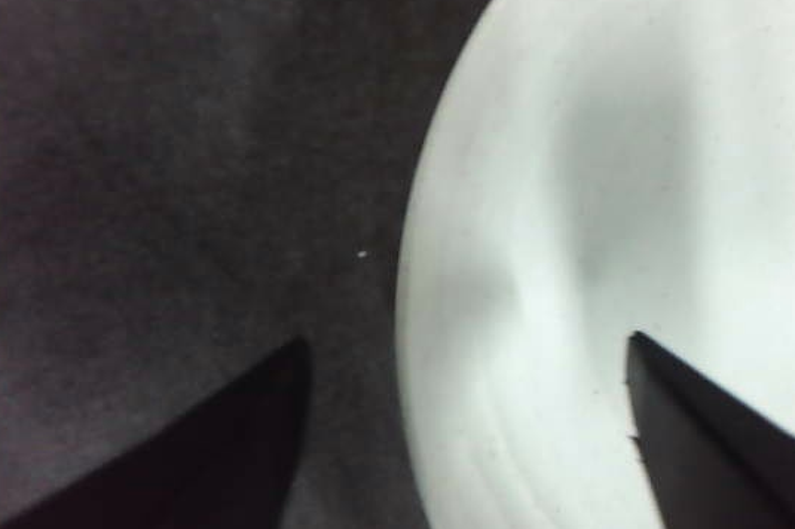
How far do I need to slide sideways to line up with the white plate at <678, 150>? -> 0.043m to the right
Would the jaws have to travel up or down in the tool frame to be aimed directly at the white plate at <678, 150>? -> up
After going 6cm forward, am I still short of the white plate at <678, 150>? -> no
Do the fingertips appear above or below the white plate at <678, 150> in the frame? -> below
